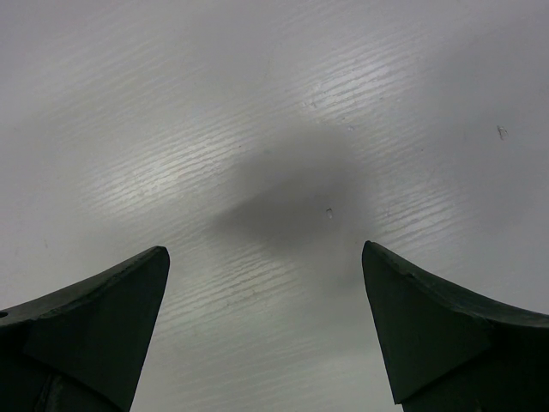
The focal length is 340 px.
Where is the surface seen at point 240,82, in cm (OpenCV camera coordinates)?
(-1.8, -6.2, 16.7)

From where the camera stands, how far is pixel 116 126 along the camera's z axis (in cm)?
17.7

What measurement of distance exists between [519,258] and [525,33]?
0.110 meters

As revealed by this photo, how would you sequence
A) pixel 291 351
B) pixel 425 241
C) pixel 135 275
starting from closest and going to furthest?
1. pixel 135 275
2. pixel 425 241
3. pixel 291 351

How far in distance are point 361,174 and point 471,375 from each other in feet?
0.385

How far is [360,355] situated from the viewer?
7.71 inches

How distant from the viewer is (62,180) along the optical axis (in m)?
0.186

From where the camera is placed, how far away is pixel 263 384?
20.5 centimetres

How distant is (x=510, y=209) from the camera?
0.559ft

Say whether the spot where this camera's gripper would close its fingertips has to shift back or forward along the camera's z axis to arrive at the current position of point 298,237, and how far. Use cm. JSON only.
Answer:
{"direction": "forward", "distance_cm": 3.3}

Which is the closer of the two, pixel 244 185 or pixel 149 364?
pixel 244 185

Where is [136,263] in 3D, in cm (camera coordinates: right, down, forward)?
(-4.9, 1.9, 11.8)

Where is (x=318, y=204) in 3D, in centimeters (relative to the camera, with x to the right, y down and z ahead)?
(2.2, -0.2, 17.8)

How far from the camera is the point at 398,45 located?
0.518 feet

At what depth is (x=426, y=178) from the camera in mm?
170

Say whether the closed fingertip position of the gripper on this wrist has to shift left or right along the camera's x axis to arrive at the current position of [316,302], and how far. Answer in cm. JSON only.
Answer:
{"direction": "right", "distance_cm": 2.8}

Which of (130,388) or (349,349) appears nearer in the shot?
(130,388)

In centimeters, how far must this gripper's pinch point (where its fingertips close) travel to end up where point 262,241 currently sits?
3.6

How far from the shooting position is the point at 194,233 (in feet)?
0.613

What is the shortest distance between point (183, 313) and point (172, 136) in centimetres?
10.2

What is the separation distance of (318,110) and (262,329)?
0.126m

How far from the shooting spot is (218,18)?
16.1 centimetres

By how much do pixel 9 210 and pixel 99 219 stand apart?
0.054m

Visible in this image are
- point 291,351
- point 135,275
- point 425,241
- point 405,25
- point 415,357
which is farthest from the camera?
point 291,351

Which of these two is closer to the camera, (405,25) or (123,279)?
(123,279)

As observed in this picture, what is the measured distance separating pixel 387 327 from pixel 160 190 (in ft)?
0.429

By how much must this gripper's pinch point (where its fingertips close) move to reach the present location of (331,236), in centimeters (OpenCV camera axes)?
(3.5, -0.4, 3.2)
